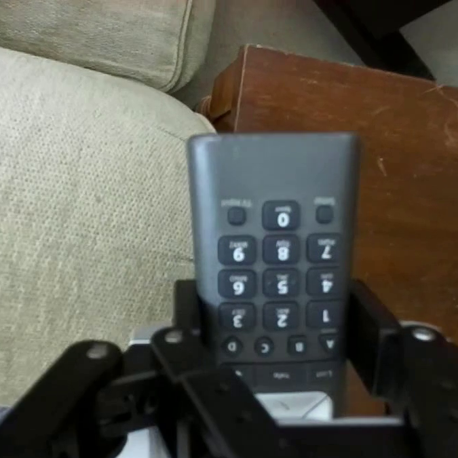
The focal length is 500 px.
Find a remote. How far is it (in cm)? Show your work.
Pixel: (274, 180)
Edge pixels: (273, 134), (273, 391)
Size in the image = 391 - 134 = 257 px
Physical size ≈ 7.9 cm
Depth = focal length * physical size / size in the image = 500 * 7.9 / 257 = 15.4 cm
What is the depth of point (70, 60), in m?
0.566
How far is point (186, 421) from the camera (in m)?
0.099
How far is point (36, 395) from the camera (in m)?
0.102
